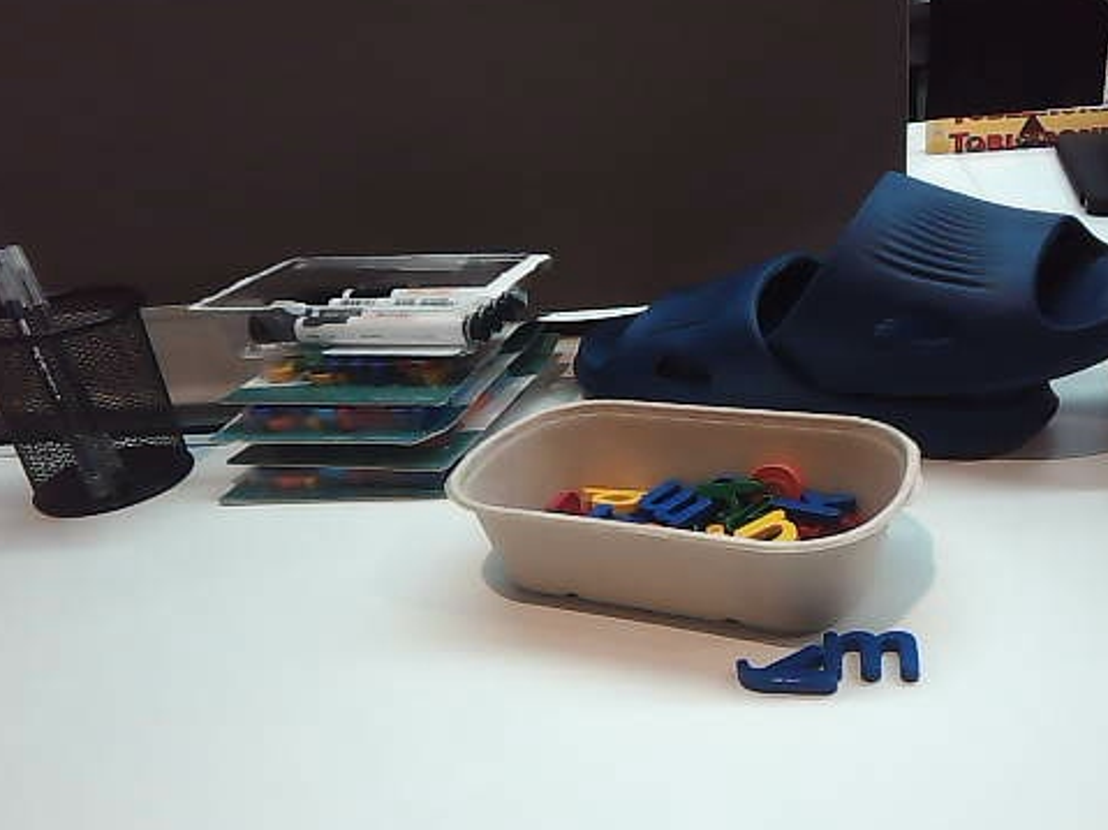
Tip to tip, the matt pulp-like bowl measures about 17.3 cm.
